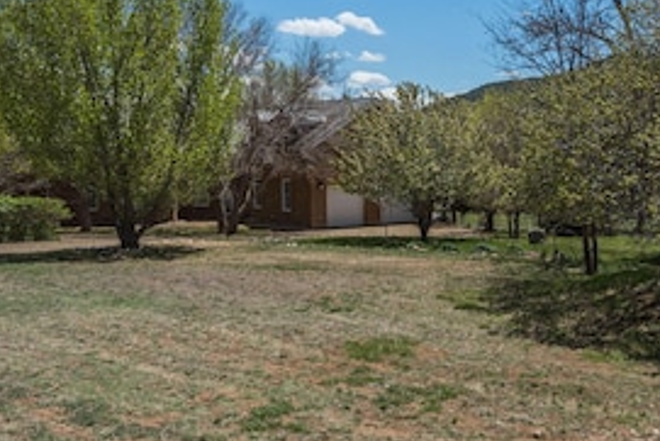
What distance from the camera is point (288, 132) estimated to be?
40.0m

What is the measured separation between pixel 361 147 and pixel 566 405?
24982mm

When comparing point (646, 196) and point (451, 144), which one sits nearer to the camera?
point (646, 196)

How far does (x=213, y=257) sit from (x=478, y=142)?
11963 mm

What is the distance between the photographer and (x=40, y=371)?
10.6 m

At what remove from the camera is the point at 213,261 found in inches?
947

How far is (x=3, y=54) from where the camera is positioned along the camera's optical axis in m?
25.6

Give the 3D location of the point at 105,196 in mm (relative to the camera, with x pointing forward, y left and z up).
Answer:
(26528, 6271, 714)

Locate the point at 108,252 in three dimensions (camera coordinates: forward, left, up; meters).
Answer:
(26.49, 6.16, -0.85)

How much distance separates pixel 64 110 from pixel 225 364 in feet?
51.1

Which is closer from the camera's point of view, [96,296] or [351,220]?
[96,296]

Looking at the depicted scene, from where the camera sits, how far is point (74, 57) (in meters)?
24.8

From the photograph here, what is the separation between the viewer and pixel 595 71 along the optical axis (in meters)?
16.1

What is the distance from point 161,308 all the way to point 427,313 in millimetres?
4354

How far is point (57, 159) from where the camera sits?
2563 centimetres

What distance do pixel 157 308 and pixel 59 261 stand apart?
914 cm

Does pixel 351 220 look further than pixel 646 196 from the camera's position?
Yes

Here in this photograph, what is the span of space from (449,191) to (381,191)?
92.5 inches

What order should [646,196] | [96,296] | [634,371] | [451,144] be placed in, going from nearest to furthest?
[634,371] → [646,196] → [96,296] → [451,144]

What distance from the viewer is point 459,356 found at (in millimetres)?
12063

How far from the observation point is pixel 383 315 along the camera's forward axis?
15.3 metres

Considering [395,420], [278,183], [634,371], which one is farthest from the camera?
[278,183]

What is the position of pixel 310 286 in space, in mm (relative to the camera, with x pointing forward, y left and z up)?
(18841, 382, -1279)
